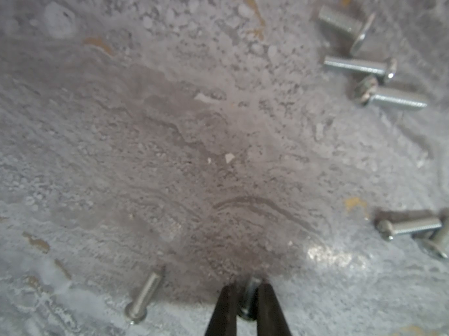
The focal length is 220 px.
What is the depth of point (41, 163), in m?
0.083
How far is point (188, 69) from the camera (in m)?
0.075
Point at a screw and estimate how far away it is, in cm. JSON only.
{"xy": [334, 18], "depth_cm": 6.6}
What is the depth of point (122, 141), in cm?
8.1
